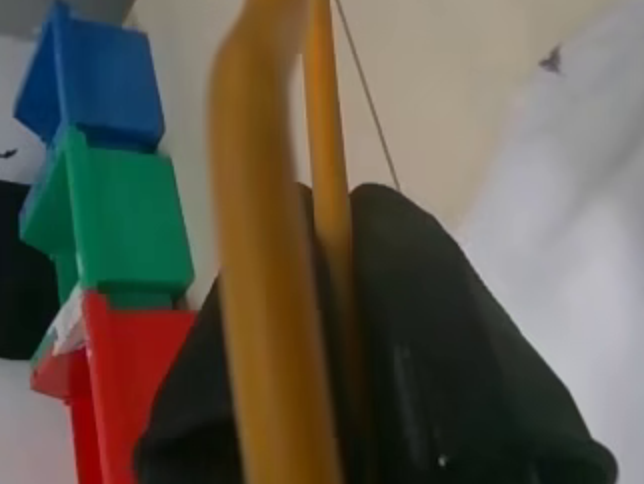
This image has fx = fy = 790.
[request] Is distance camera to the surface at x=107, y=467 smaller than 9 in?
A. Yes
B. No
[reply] B.
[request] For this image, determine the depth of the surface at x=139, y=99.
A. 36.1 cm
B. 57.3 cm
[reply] B.
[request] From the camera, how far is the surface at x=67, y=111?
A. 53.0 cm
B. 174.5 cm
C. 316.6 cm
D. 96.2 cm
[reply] A.
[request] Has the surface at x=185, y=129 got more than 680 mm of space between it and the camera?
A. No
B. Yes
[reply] A.
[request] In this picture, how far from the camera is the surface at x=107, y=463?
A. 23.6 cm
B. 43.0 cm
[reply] B.
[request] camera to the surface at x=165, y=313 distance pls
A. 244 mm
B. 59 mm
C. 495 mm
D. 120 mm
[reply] C.
